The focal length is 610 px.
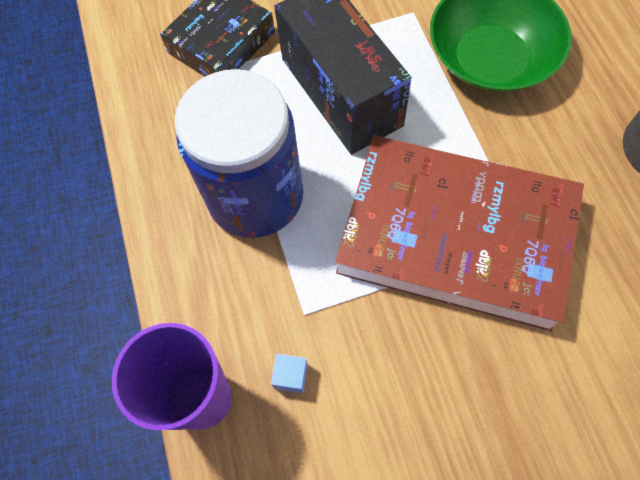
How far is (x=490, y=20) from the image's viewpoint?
619 mm

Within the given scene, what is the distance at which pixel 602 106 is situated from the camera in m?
0.583

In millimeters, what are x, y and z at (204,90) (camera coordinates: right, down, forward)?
(-85, -110, 445)

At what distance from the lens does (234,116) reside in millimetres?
436

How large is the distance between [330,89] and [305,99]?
7.7 cm

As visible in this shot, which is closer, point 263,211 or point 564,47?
point 263,211

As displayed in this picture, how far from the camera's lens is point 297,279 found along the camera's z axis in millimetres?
526

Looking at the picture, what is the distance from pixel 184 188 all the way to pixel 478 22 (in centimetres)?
34.0

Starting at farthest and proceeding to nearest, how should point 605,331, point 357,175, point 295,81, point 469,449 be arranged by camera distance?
point 295,81 > point 357,175 > point 605,331 > point 469,449

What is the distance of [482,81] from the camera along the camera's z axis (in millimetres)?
594

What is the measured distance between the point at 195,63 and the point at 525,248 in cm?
35.9

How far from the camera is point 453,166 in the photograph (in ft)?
1.736

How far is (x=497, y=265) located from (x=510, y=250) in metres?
0.018

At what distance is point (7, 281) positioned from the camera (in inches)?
48.29

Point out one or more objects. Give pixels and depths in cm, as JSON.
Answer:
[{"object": "block", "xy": [289, 373], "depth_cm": 47.4}, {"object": "cup", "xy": [170, 380], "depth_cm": 47.4}]

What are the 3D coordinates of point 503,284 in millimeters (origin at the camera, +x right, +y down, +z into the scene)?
(147, 36, 487)

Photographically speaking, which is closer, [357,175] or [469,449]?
[469,449]

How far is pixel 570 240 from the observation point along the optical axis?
0.499 meters
